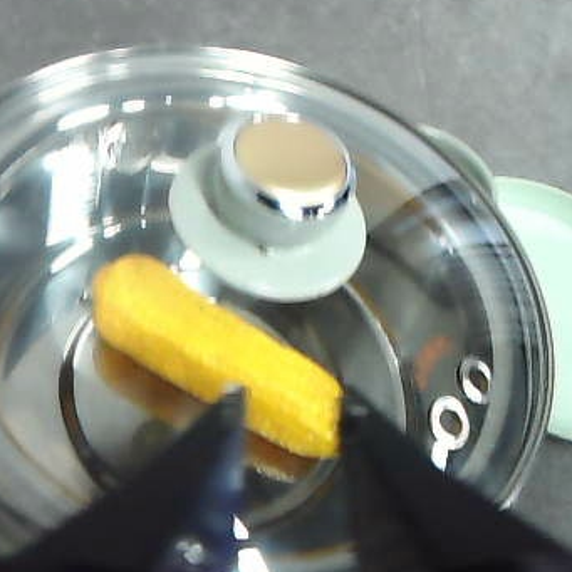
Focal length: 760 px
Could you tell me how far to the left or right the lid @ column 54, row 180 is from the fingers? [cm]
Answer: left 10.0
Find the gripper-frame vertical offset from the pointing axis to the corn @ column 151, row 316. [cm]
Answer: down 6.1
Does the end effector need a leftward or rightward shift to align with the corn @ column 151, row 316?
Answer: left
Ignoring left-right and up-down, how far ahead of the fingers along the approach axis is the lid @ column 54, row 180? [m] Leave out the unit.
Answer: 0.196
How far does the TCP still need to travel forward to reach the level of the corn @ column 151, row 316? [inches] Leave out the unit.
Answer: 6.8
